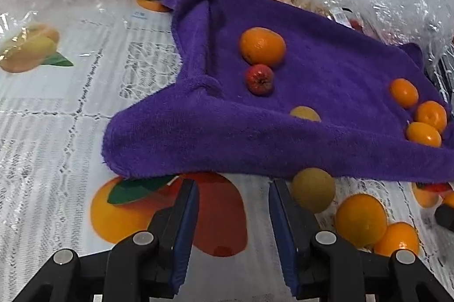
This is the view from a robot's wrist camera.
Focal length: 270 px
1. If this photo were rotated 180 degrees, would the yellow-green fruit @ [312, 185] end up left of centre?
yes
2. Plotting raw top-origin pixel (x, y) centers on a standard y-up chart, which point sits nearer the chart's bottom, the yellow-green fruit @ [312, 185] or the small red fruit @ [258, 76]?
the small red fruit
3. If the only one of the yellow-green fruit @ [312, 185] and the larger orange @ [261, 44] left unmoved is the one nearest the lens, is the yellow-green fruit @ [312, 185] left unmoved?
yes
4. A robot ignoring depth compares the image sizes of the larger orange @ [261, 44] and the yellow-green fruit @ [312, 185]. Would it underestimate or overestimate the true size of the yellow-green fruit @ [312, 185] relative to the larger orange @ [261, 44]?
overestimate
